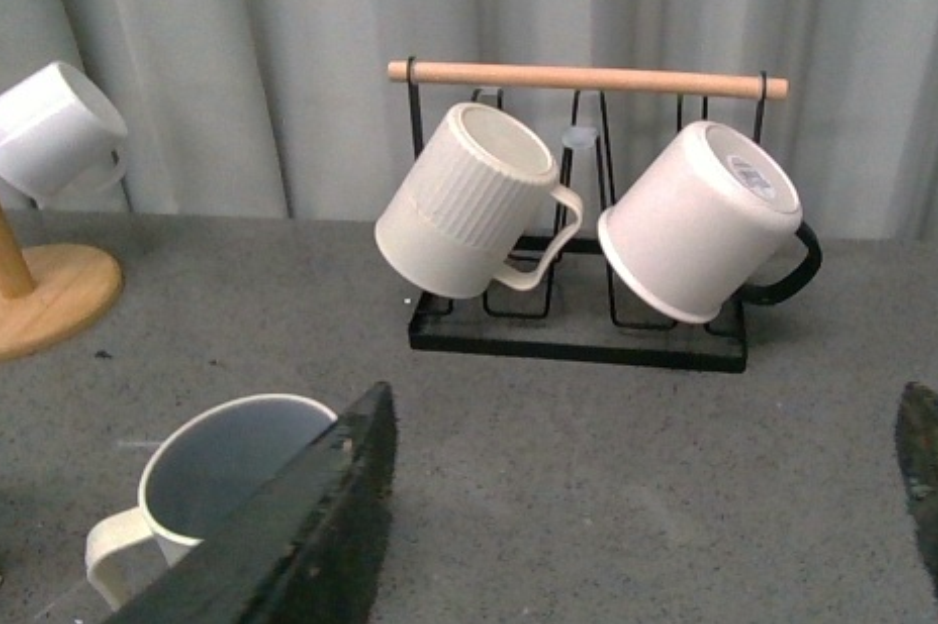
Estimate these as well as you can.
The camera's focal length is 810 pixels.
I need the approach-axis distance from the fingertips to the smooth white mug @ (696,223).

30.5 centimetres

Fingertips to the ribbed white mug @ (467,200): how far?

36.4 centimetres

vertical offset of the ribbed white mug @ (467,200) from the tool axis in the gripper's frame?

down 14.9 centimetres

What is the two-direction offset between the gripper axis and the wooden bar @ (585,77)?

right 0.3 centimetres, then down 10.5 centimetres

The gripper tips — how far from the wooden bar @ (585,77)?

42.0 centimetres

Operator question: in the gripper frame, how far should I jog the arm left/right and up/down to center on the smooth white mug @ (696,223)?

right 6.2 centimetres, then down 15.1 centimetres

